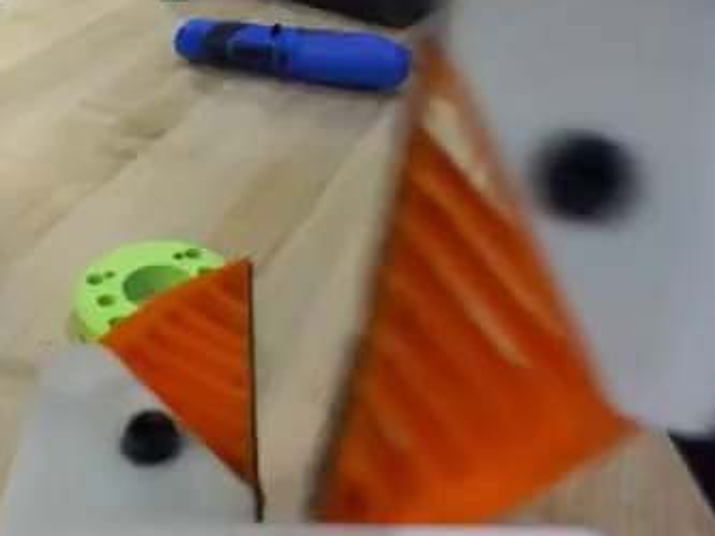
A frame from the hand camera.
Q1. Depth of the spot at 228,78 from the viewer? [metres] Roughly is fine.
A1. 0.67 meters

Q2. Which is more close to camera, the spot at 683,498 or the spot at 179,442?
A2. the spot at 179,442

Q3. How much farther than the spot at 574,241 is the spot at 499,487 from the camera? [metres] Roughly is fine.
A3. 0.03 meters

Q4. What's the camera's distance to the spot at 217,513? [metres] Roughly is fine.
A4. 0.12 meters

